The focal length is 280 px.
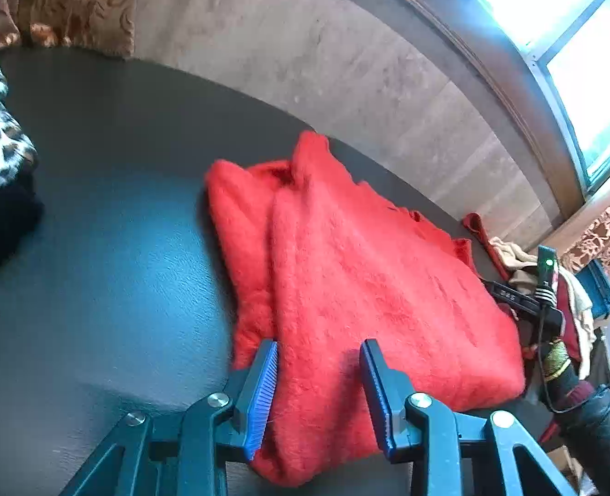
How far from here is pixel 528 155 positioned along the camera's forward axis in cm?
56.5

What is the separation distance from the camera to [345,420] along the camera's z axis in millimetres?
110

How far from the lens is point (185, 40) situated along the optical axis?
0.402 m

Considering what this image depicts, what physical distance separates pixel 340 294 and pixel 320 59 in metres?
0.482

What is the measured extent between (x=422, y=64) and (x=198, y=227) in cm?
52.2

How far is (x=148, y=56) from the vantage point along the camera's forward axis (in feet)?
1.338

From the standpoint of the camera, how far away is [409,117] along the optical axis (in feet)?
1.721

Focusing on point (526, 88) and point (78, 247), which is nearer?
point (78, 247)

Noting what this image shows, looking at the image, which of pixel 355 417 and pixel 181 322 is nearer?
pixel 355 417

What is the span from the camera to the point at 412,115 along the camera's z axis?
51.9cm

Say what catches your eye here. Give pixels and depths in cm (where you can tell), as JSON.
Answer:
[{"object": "dark table", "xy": [109, 235], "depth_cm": 16.0}, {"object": "window", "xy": [600, 51]}, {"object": "fuzzy red knit sweater", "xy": [361, 272]}]

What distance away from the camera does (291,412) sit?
0.105 meters

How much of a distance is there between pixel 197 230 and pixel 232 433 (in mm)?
168

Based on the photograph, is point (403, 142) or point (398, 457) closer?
point (398, 457)

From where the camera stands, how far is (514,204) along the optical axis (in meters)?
0.674

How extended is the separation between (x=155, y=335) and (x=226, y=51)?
20.51 inches

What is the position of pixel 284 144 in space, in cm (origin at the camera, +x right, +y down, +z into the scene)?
(-3.0, -14.6, 37.9)

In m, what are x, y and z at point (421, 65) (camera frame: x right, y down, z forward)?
(0.225, -0.369, 0.440)
